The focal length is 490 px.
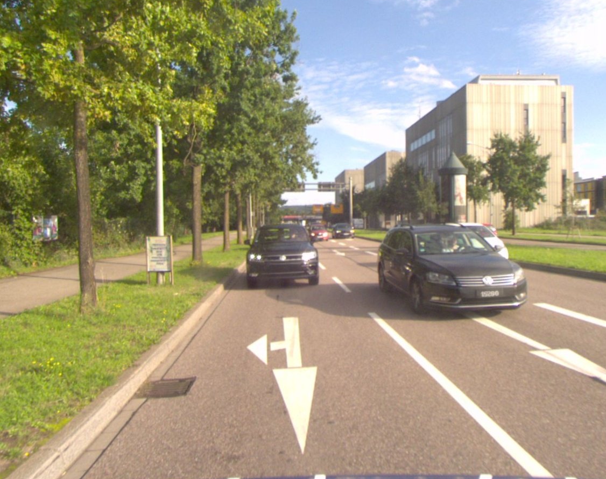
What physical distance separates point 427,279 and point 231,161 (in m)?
17.4

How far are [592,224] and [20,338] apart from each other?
82.5m

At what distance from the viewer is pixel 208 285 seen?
12918 millimetres

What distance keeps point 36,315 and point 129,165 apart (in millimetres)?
6866

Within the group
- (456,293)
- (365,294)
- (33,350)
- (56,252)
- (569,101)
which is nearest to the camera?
(33,350)

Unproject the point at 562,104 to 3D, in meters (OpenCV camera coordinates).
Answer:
(42.30, -21.91, 77.37)

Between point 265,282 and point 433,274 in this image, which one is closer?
point 433,274

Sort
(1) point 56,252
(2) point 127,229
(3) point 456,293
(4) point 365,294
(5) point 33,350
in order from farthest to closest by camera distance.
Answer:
(2) point 127,229, (1) point 56,252, (4) point 365,294, (3) point 456,293, (5) point 33,350

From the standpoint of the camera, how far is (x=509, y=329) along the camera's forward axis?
7.43 meters

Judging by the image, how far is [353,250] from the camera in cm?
2924

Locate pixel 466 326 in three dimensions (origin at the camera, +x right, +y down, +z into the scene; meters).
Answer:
(2.63, 1.38, 7.69)

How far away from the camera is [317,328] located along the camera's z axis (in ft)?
26.5

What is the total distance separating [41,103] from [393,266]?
6.75 meters

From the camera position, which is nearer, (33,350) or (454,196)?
(33,350)

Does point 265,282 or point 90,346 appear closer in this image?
point 90,346

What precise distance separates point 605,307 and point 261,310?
648 centimetres

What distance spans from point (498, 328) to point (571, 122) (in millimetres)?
83853

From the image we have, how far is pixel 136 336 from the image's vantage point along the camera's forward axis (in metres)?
7.17

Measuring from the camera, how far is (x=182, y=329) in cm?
774

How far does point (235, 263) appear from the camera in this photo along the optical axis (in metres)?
20.2

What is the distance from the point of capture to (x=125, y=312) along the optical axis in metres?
9.13

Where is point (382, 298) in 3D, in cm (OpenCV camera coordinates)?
(181, 131, 1082)

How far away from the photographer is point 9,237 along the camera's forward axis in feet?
46.1
